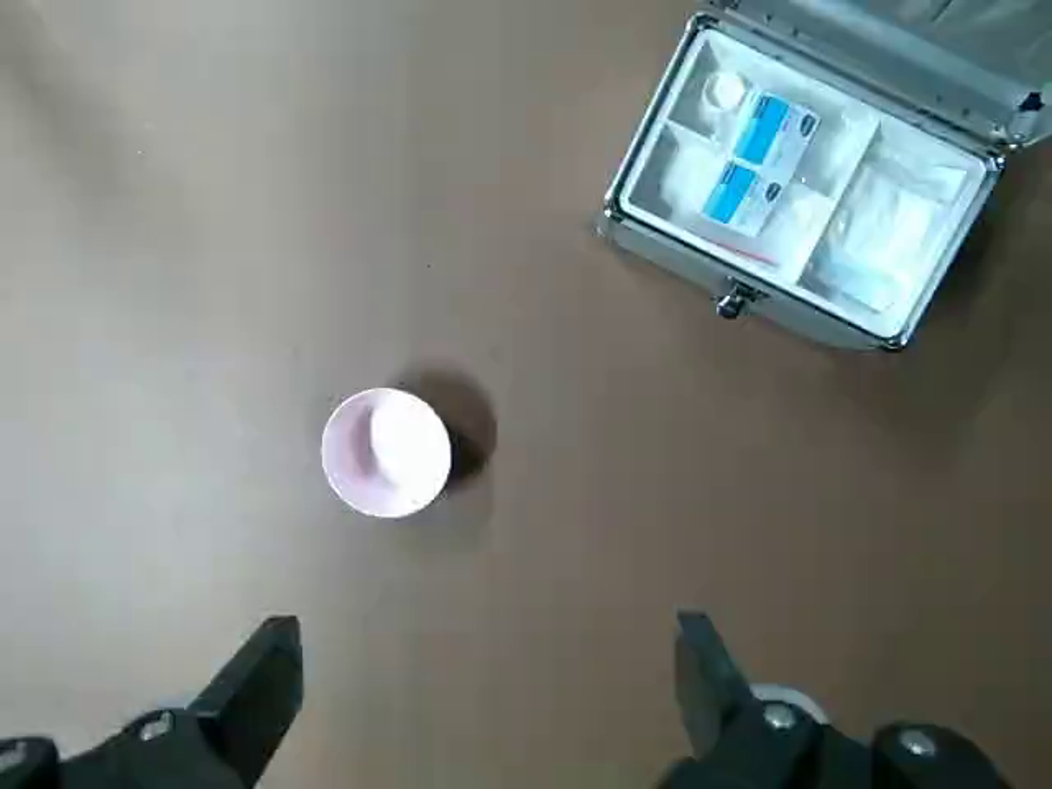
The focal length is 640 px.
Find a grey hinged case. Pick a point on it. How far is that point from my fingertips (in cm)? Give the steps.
Where the fingertips would meet: at (493, 620), depth ≈ 15.6 cm
Grey hinged case: at (824, 143), depth ≈ 46.9 cm
Forward = object depth - fingertip depth = 46.9 - 15.6 = 31.3 cm
Right of the fingertips ≈ 22.8 cm
Down from the fingertips ≈ -24.3 cm
Distance = √(forward² + right² + down²) = √(31.3² + 22.8² + (-24.3)²) = 45.7 cm
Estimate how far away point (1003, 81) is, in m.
0.440
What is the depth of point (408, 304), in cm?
60.4
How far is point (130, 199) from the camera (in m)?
0.608
